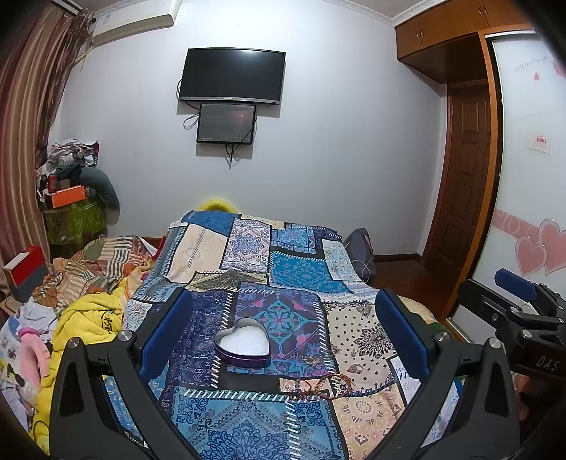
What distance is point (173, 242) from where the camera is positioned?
2.319 ft

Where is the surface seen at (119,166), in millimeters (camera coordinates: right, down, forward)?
(-1308, -484, 1310)

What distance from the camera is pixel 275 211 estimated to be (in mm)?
1686

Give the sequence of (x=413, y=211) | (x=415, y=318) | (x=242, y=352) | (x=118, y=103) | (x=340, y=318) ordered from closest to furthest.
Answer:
1. (x=415, y=318)
2. (x=242, y=352)
3. (x=340, y=318)
4. (x=118, y=103)
5. (x=413, y=211)

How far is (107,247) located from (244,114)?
1.19m

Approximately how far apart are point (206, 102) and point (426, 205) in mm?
2247

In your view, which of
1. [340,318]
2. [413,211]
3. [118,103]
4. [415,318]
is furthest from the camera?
[413,211]

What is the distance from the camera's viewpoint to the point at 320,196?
170.6 cm

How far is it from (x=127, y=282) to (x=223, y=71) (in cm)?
142.5

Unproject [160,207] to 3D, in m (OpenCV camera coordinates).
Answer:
(-0.964, -0.156, 1.501)

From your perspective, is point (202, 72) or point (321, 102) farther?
point (321, 102)

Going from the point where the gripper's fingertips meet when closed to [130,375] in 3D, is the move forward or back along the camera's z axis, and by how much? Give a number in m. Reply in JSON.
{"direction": "back", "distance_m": 0.087}

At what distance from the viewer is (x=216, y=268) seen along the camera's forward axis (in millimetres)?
703

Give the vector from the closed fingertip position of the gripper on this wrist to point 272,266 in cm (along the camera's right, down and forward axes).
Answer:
(-4.1, 10.6, 64.3)

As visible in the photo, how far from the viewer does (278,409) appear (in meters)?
0.23

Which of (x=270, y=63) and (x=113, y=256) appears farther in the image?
(x=270, y=63)

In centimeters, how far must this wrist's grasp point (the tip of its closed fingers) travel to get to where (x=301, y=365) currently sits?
29.9

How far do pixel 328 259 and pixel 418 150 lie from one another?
165.8cm

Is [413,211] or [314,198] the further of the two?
[413,211]

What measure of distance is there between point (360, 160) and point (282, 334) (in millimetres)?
1609

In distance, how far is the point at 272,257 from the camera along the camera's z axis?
814 millimetres

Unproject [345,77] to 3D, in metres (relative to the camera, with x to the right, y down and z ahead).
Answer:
(0.495, -1.216, 1.399)

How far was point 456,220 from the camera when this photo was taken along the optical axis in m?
1.56

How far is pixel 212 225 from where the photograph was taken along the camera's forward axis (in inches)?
33.84

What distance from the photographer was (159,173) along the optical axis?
1.41 metres

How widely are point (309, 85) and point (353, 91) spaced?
0.38m

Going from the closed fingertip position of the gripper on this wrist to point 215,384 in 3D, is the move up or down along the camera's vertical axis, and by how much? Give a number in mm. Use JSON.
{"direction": "down", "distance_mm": 211}
